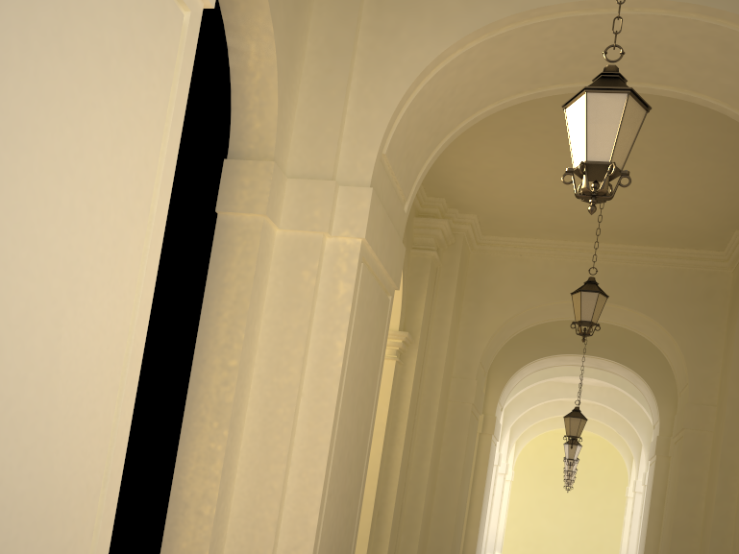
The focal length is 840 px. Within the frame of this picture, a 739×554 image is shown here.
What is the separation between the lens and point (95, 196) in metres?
3.33

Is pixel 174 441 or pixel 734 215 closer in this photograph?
pixel 174 441

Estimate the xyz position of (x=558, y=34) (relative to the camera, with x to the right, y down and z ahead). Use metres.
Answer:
(1.58, -1.98, 7.61)

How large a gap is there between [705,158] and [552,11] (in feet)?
17.0

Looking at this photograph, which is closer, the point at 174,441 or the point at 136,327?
the point at 136,327

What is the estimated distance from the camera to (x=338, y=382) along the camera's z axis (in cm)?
671

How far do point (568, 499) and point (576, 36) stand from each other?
3475 cm

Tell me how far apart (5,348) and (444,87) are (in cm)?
561

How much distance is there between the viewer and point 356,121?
24.1 ft

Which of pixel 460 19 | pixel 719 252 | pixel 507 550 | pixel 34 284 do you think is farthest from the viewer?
pixel 507 550

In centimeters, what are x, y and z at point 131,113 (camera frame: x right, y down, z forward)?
(-96, -64, 356)

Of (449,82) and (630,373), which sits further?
(630,373)

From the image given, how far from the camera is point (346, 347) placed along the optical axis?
22.4 feet

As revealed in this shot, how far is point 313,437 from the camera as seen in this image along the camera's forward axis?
6615mm

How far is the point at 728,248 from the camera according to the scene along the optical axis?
14203 mm

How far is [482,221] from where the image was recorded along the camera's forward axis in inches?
588

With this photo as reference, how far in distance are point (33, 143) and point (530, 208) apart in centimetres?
1173

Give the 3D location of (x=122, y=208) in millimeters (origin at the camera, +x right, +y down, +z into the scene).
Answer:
(-999, -268, 3515)

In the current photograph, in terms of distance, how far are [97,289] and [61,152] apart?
0.54 meters

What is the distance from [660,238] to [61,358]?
12.8m

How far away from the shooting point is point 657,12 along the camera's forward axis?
7227 mm

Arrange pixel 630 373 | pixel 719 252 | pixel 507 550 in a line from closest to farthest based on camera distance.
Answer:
pixel 719 252, pixel 630 373, pixel 507 550

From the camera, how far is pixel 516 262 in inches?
611
